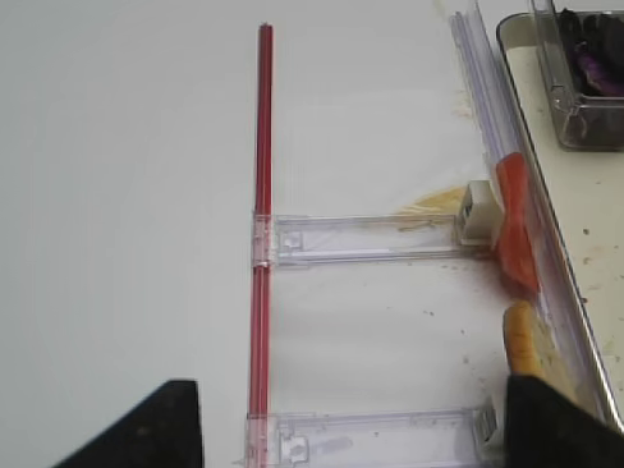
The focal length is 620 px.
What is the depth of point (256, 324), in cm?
37.4
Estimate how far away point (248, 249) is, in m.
0.404
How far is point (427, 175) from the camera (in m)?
0.442
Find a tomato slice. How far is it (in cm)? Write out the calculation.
Pixel: (514, 249)
Opposite edges: (505, 157), (519, 284)
Apparent size = √((519 − 505)² + (284 − 157)²) = 128 px
Physical size ≈ 7.8 cm
Depth = focal length × physical size / apparent size = 620 × 7.8 / 128 = 37.8 cm
